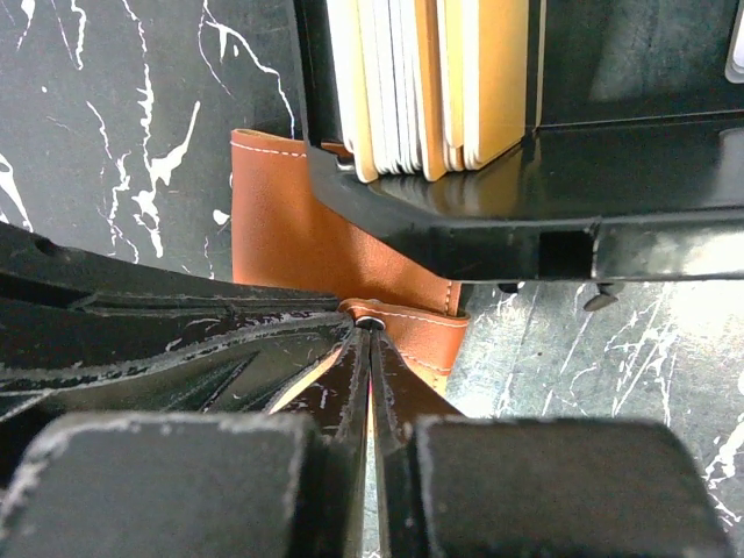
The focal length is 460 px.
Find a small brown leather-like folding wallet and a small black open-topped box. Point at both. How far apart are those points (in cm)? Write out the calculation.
Small brown leather-like folding wallet: at (291, 243), depth ≈ 14.7 cm
Small black open-topped box: at (623, 188), depth ≈ 7.5 cm
Offset across the image ≈ 6.9 cm
Depth offset = 14.7 - 7.5 = 7.2 cm
Total distance = √(offset across the image² + depth offset²) = √(6.9² + 7.2²) = 10.0 cm
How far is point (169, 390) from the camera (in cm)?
10.6
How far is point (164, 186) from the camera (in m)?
0.17
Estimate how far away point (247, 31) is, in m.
0.13
